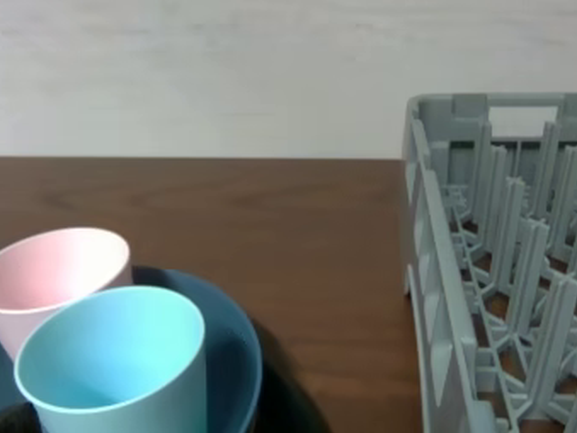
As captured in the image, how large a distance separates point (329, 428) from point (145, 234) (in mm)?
267

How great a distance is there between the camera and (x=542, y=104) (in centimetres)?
46.2

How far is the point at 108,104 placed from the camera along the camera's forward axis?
63.1 centimetres

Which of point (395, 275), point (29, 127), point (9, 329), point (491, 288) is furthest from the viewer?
point (29, 127)

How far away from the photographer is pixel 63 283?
0.996 feet

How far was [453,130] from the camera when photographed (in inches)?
18.81

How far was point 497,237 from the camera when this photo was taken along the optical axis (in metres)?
0.37

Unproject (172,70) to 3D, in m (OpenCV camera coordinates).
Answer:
(-0.121, -0.153, 0.601)

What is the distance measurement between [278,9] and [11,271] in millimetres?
377

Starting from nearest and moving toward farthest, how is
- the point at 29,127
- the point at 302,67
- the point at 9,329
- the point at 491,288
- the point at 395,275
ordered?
the point at 9,329, the point at 491,288, the point at 395,275, the point at 302,67, the point at 29,127

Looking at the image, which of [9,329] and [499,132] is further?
[499,132]

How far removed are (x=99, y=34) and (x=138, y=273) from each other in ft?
1.15

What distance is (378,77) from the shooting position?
56.8cm

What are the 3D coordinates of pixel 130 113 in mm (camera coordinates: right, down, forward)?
(-174, -113, 631)

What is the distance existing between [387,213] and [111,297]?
1.022 feet

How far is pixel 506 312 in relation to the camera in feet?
1.18

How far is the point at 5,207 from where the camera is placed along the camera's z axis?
1.833 feet

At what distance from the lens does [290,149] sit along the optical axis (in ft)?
2.04

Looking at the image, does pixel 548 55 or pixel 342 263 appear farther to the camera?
pixel 548 55

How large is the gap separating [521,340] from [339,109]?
1.121ft

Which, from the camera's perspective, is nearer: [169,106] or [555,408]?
[555,408]

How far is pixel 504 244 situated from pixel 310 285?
14.3 centimetres

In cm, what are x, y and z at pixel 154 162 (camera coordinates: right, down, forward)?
(-15.1, -6.0, 64.0)
